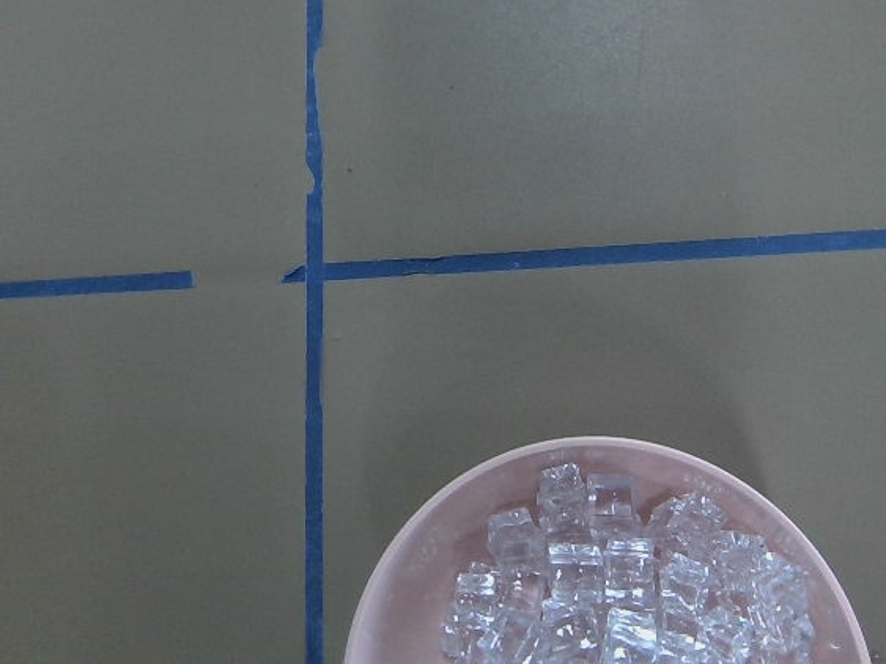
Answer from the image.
- What's the camera's distance to the ice seen at [575, 562]?
1: 745 mm
2: 341 mm
- 2
- What's the camera's distance to the pink bowl?
1: 181 mm
2: 316 mm
- 2
- What width must the gripper clear to close on the ice seen at [575, 562]?
1: 25 mm
2: 37 mm
3: 78 mm
4: 53 mm
- 1
- what's the real distance the pink bowl seen at [403, 601] to the ice seen at [575, 562]
1: 166 mm
2: 693 mm
3: 81 mm
4: 339 mm
- 3
